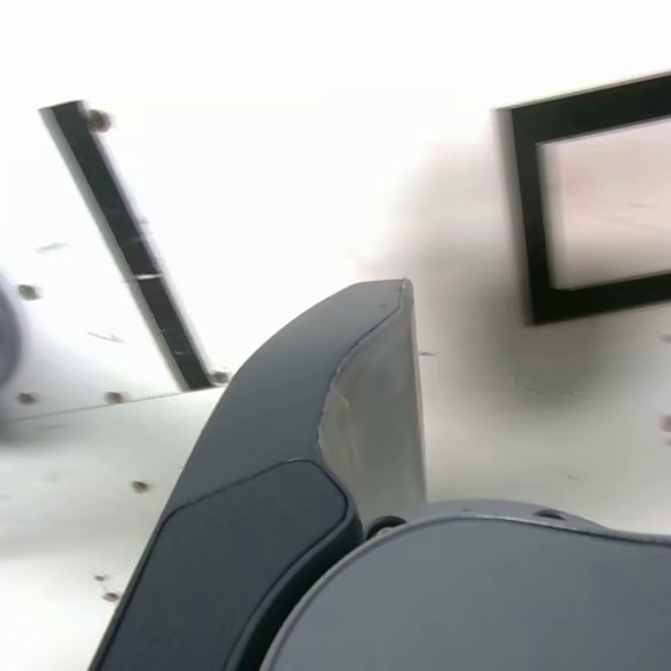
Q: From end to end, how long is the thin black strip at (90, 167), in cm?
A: Around 14.8 centimetres
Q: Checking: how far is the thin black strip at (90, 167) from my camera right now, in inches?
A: Around 9.6 inches
